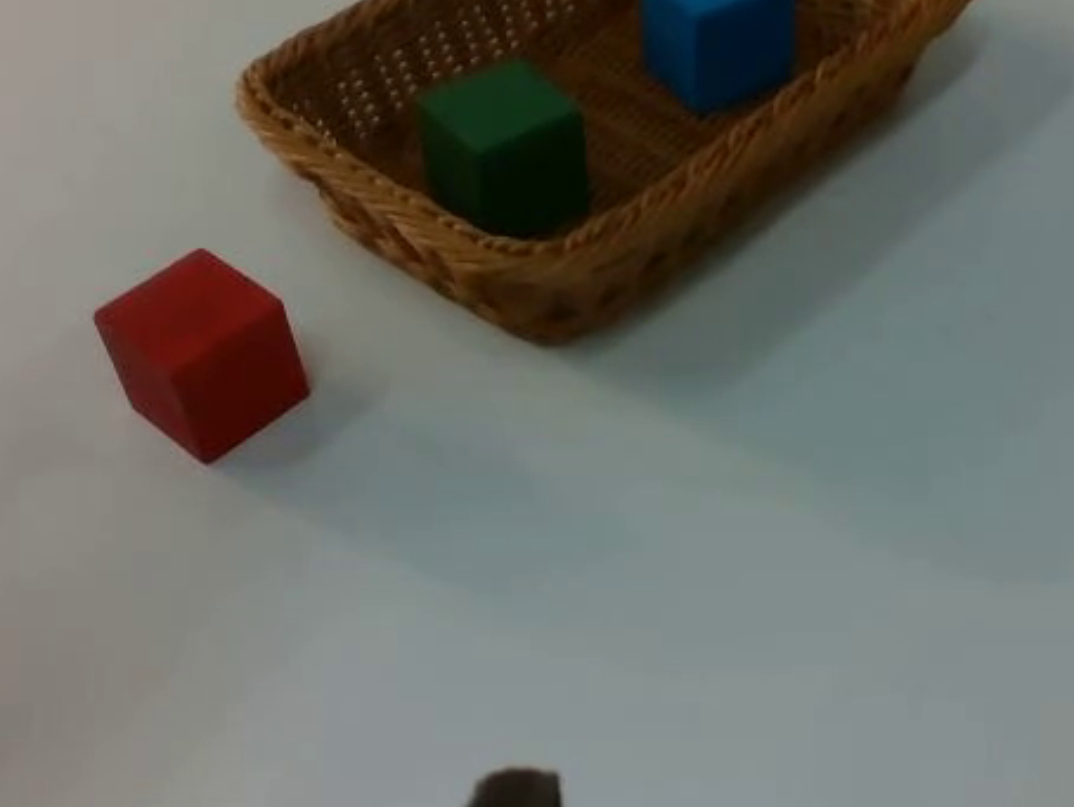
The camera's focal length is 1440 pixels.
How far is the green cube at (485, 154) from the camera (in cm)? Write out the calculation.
True span: about 6.9 cm
Opposite edges: (423, 166), (586, 136)
Span in the image = sqrt((586 - 423)^2 + (166 - 136)^2) = 166 px
Depth = focal length * true span / span in the image = 1440 * 6.9 / 166 = 59.9 cm
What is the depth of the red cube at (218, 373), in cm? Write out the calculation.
True span: about 6.7 cm
Opposite edges: (157, 272), (254, 432)
Span in the image = sqrt((254 - 157)^2 + (432 - 272)^2) = 187 px
Depth = focal length * true span / span in the image = 1440 * 6.7 / 187 = 51.6 cm
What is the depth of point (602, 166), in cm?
62.2
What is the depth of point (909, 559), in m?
0.487
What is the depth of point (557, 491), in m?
0.517
